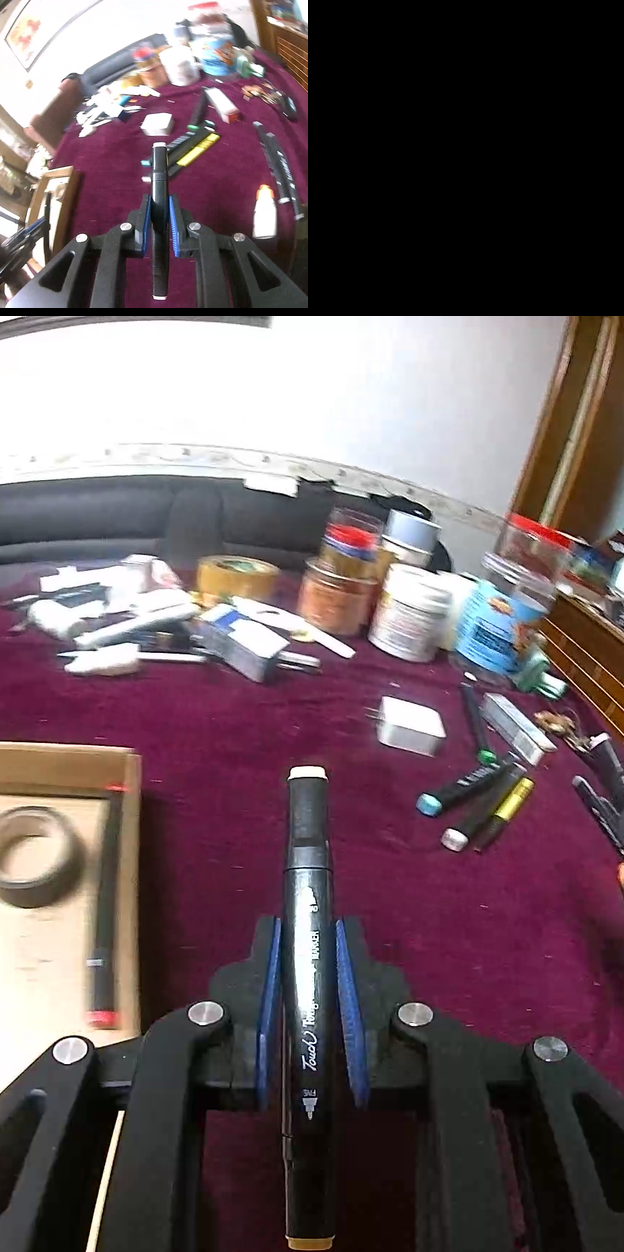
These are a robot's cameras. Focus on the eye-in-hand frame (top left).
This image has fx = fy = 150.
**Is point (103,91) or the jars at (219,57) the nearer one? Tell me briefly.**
The jars at (219,57), it seems.

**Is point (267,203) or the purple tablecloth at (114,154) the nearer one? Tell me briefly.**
Point (267,203), it seems.

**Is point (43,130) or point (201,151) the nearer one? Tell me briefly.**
Point (201,151), it seems.

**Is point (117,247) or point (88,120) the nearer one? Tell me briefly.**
Point (117,247), it seems.

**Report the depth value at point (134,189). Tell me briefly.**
Roughly 25.9 centimetres from the viewpoint.

